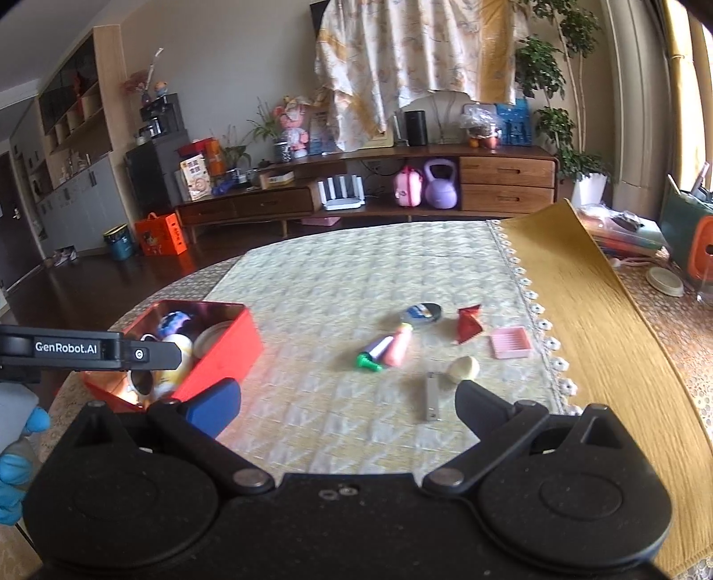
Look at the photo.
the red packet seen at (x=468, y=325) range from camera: 0.36 m
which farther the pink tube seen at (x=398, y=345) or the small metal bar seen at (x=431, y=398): the pink tube
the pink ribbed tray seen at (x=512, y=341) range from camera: 0.34 m
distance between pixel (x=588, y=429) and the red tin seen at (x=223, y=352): 0.34 m
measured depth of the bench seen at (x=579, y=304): 0.38 m
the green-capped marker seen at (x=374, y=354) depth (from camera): 0.35 m
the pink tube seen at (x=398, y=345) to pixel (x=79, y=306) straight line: 2.60 m
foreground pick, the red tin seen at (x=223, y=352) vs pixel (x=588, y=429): pixel (x=588, y=429)
